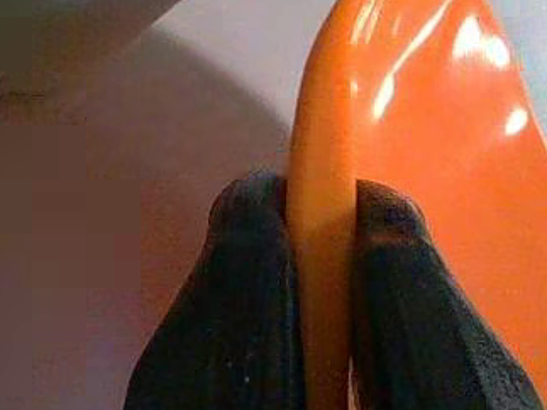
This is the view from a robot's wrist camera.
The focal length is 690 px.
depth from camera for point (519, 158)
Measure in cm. Maybe 21.6 cm.
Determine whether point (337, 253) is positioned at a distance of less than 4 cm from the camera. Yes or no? No
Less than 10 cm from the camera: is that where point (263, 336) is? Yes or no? Yes
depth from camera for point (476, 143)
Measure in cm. Its depth is about 20.6 cm.
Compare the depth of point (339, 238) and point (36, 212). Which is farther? Point (36, 212) is the farther one.
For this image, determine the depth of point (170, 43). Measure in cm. It's 18.4 cm away.
